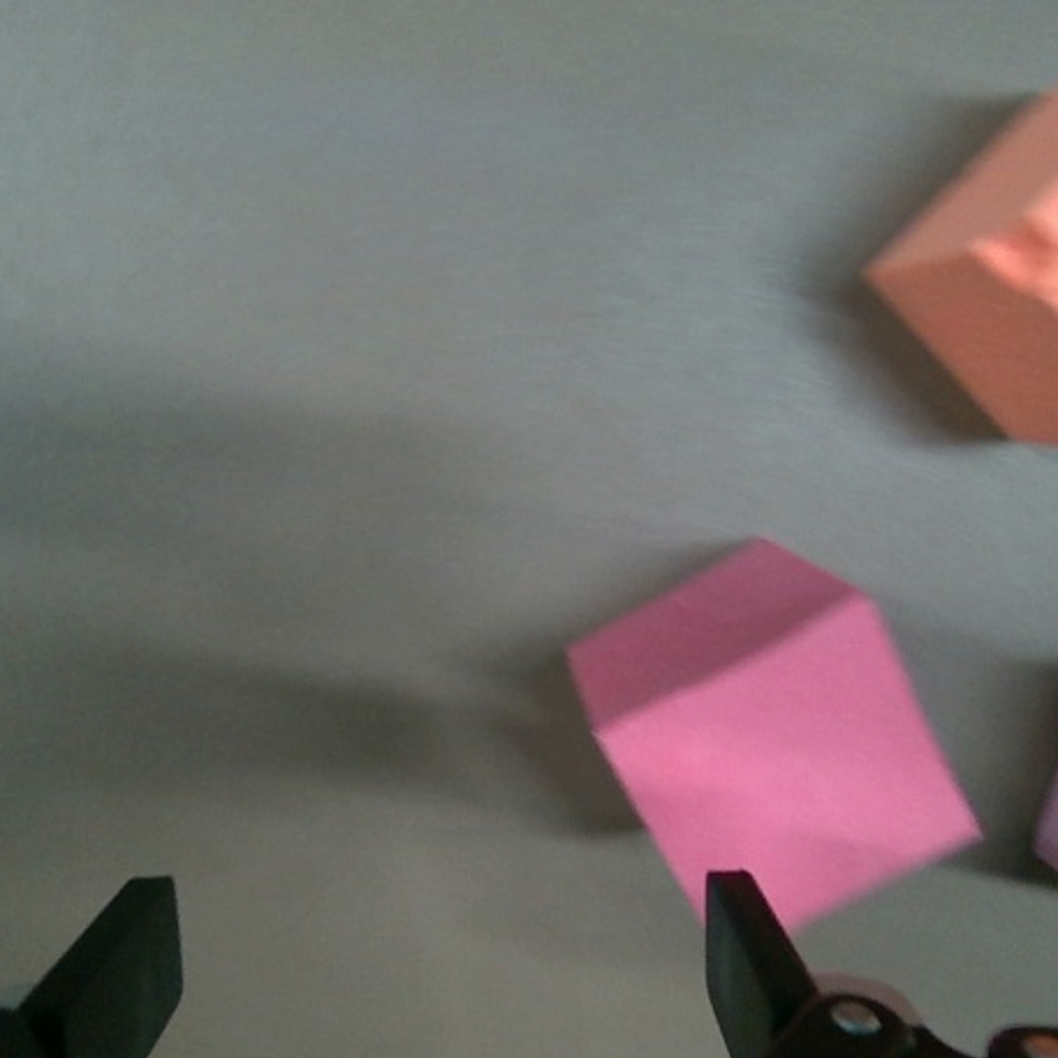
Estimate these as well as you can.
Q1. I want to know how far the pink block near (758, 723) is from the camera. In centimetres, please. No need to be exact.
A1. 17 cm

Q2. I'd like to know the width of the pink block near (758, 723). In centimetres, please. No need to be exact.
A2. 6 cm

